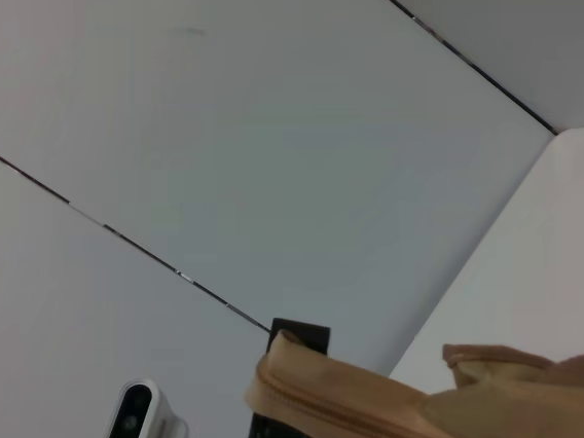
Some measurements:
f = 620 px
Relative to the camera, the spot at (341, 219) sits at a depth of 29.5 inches.
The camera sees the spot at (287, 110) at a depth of 28.4 inches.
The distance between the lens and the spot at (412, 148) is 29.5 inches.
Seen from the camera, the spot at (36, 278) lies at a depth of 27.6 inches.
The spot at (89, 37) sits 26.6 inches from the camera.
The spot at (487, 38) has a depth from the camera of 26.5 inches.
